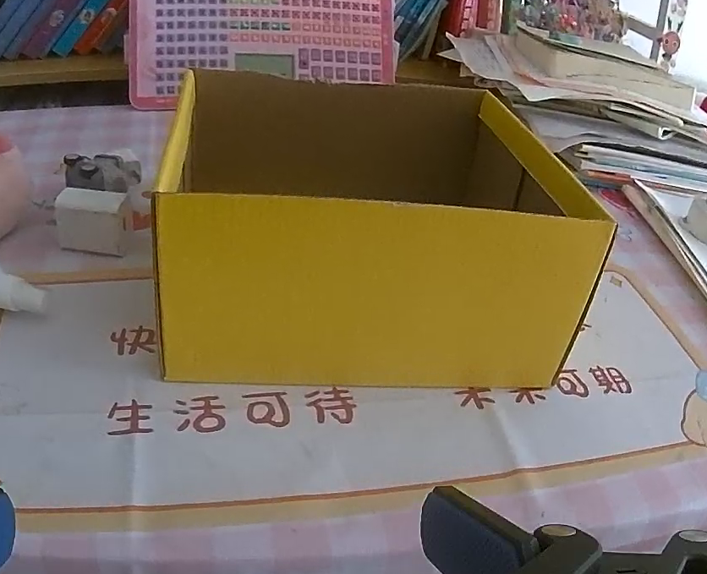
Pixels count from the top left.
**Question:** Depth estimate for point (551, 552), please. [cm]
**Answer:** 8.3 centimetres

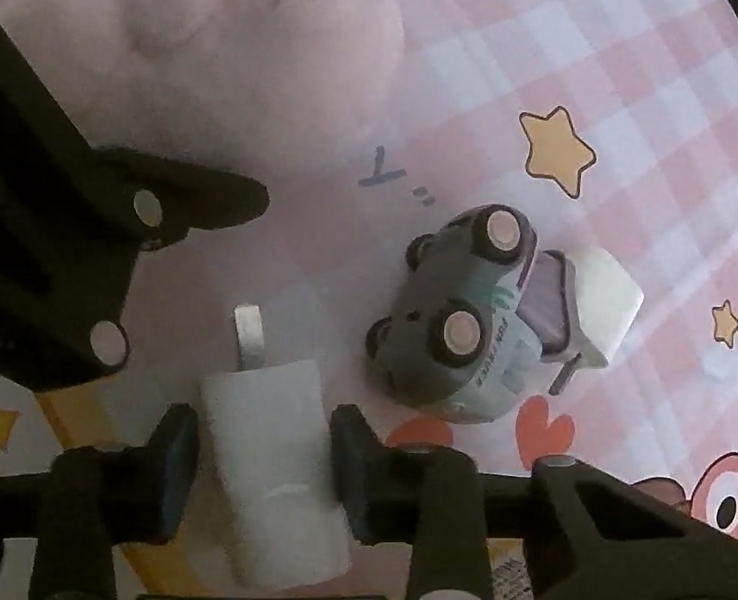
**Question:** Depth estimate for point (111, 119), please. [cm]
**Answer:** 12.9 centimetres

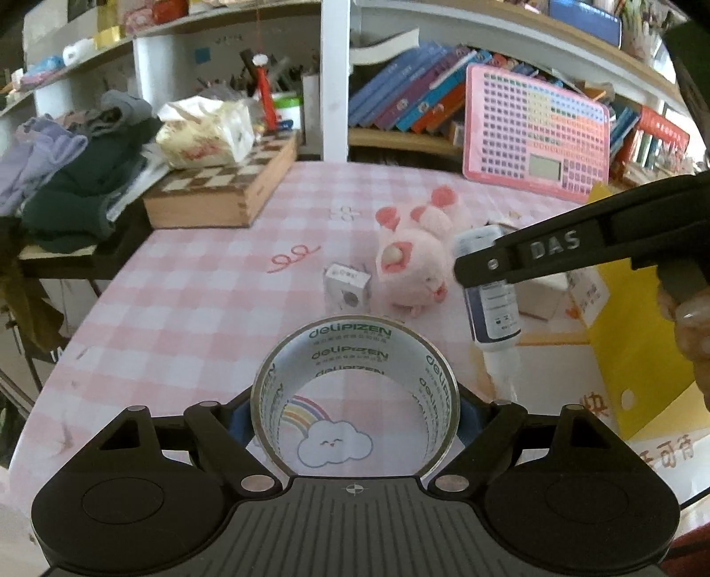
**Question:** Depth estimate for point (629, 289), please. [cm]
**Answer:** 20.3 centimetres

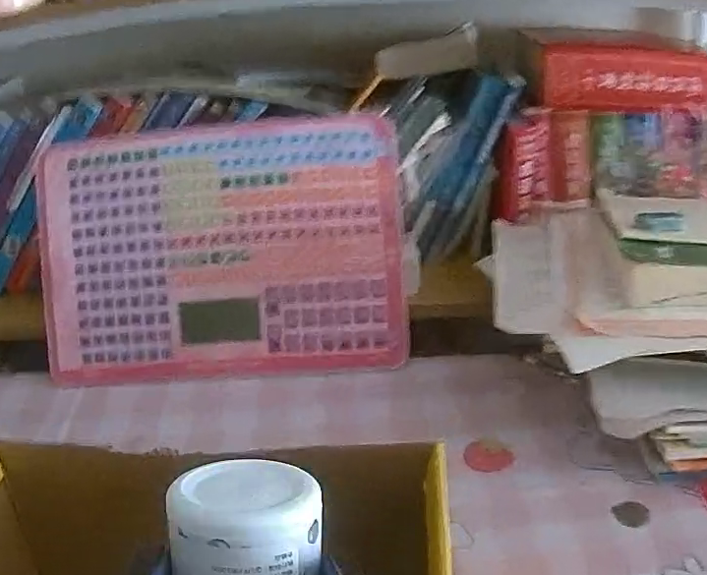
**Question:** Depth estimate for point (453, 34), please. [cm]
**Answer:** 71.9 centimetres

